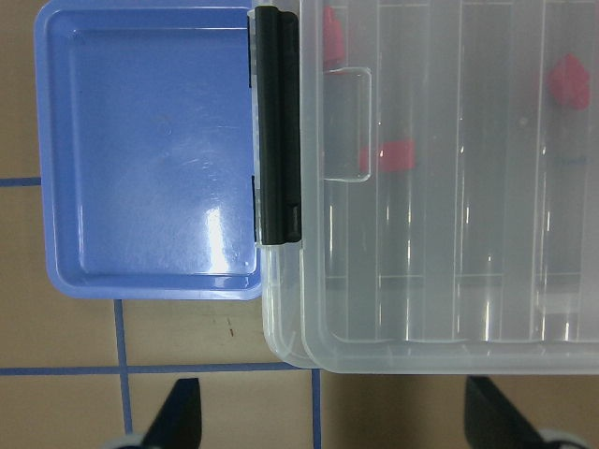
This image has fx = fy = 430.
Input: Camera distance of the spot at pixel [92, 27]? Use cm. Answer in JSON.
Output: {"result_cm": 48.9}
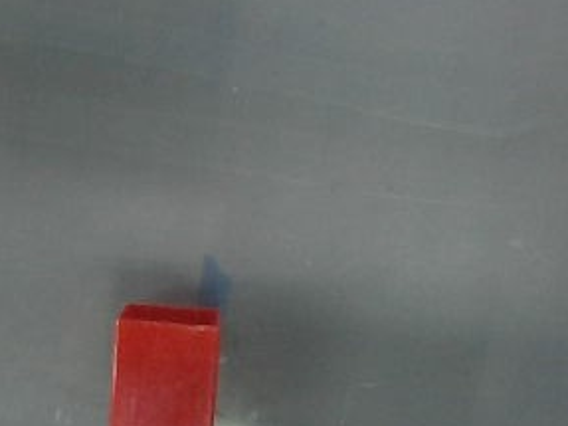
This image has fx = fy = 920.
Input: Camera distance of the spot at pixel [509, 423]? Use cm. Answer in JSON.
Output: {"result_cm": 31.2}
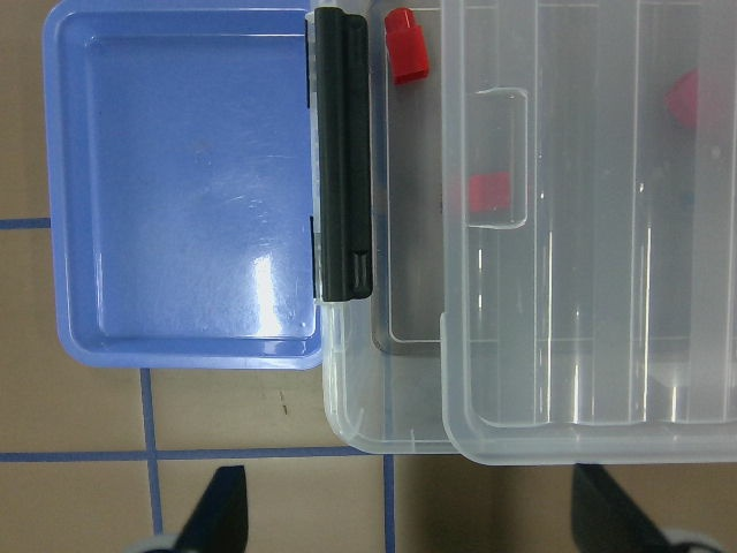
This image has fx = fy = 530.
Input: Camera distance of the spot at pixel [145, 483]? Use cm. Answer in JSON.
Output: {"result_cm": 53.8}
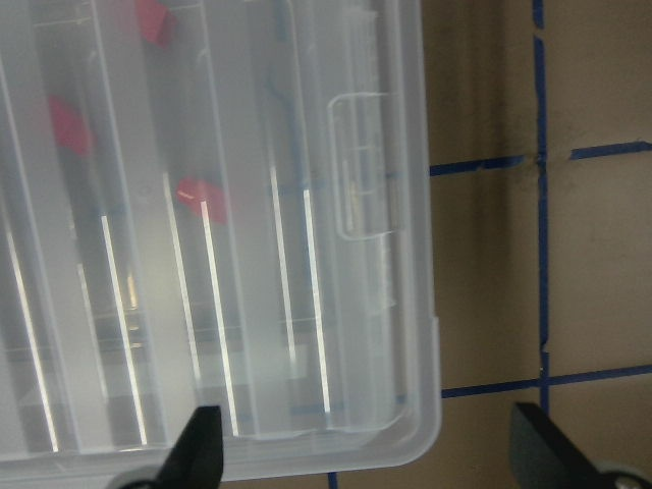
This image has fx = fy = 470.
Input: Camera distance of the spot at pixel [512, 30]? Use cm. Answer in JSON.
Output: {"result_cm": 43.4}
